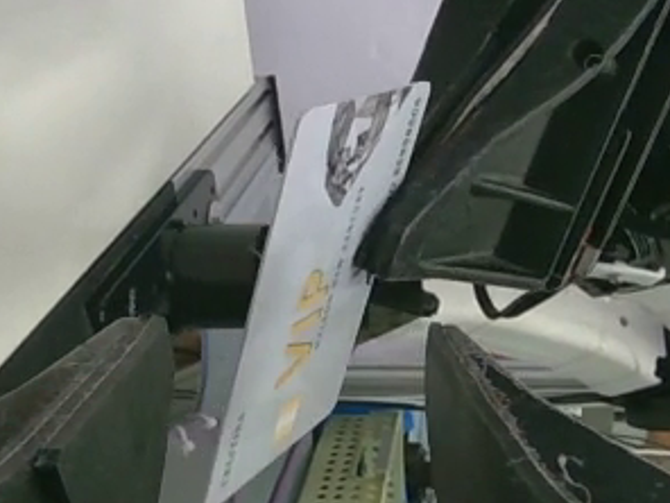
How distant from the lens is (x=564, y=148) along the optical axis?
0.789 ft

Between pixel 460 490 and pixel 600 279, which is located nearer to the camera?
pixel 460 490

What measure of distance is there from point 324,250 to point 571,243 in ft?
0.332

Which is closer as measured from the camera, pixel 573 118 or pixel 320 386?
pixel 320 386

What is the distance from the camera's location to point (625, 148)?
0.806ft

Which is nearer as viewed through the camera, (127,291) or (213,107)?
(127,291)

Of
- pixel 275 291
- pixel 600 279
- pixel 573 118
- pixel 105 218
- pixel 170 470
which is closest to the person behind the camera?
pixel 275 291

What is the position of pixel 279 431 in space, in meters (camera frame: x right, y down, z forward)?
(-0.012, 0.038, 0.191)

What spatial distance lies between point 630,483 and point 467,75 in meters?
0.150

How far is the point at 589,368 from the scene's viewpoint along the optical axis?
1.734 ft

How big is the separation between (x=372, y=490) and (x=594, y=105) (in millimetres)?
656

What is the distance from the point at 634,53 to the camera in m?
0.234

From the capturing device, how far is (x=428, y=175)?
19.4cm

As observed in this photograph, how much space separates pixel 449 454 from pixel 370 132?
7.4 cm

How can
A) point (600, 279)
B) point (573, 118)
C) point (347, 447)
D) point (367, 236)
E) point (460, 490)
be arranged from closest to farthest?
point (460, 490), point (367, 236), point (573, 118), point (600, 279), point (347, 447)

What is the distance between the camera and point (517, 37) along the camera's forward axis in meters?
0.224

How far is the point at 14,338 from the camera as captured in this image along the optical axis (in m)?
0.365

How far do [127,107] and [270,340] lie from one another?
34.1 cm

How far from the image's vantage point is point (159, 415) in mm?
141

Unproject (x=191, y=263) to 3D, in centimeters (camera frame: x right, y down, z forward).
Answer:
(-8.1, 0.7, 49.7)

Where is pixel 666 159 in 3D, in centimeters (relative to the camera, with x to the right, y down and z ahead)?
(12.3, -3.4, 32.8)

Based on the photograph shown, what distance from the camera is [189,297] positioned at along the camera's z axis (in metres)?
0.497

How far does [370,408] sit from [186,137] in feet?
1.600
